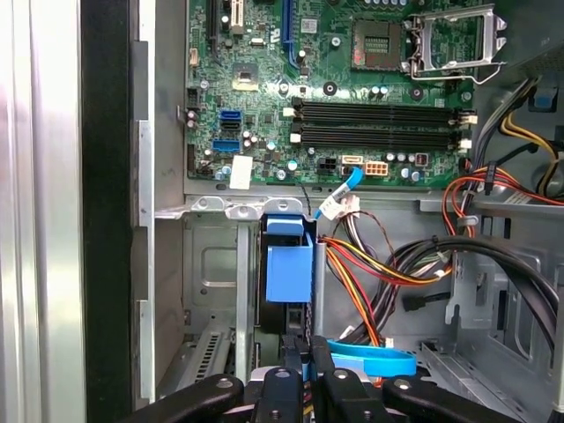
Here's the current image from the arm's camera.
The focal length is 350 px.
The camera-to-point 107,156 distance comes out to 0.139 metres.
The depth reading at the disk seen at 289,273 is 0.161 metres.
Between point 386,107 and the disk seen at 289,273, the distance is 0.194 metres.
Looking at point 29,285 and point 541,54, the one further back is point 29,285.
